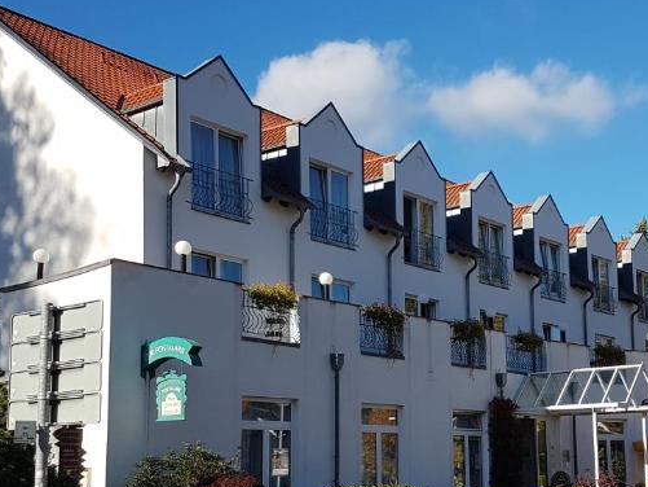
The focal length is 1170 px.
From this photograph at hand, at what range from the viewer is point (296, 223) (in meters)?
25.8

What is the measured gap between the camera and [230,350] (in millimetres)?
21202

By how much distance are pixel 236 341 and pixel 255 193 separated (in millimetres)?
4617

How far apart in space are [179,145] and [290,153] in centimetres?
379

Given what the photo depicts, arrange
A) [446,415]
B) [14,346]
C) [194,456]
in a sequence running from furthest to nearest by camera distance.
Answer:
[446,415] → [194,456] → [14,346]

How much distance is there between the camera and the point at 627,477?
33958 mm

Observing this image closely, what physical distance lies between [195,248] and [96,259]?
6.41ft

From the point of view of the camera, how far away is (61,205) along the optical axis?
24.3 meters

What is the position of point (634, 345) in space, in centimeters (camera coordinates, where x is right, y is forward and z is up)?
(1111, 4103, -363)

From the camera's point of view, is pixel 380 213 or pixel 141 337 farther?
pixel 380 213

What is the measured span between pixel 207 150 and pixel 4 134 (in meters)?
4.68

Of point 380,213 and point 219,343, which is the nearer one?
point 219,343

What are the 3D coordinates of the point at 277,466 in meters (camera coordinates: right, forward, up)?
(-0.90, 22.42, -4.30)

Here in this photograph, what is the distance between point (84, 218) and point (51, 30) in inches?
260

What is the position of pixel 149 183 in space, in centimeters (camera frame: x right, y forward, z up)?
(-335, 2284, 115)

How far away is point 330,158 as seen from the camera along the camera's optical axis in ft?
89.1

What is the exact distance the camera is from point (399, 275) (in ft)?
95.5

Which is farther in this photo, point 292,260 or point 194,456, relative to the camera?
point 292,260

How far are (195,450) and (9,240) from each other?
8.19m

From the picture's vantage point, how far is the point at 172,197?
23158mm

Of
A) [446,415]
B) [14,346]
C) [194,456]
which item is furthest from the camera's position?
[446,415]

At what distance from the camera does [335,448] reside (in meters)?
23.7

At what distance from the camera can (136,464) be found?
1940 cm
